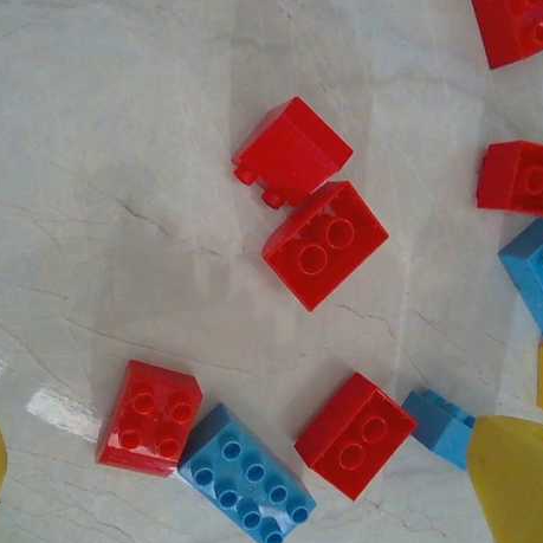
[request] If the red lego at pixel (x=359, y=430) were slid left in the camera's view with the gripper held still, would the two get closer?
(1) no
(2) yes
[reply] (2) yes
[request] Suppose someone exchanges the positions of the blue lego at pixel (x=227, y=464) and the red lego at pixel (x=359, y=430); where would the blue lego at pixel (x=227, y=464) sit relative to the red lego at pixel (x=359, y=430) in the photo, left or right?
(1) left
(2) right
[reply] (2) right
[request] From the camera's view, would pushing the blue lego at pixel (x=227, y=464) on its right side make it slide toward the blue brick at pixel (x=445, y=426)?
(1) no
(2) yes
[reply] (1) no
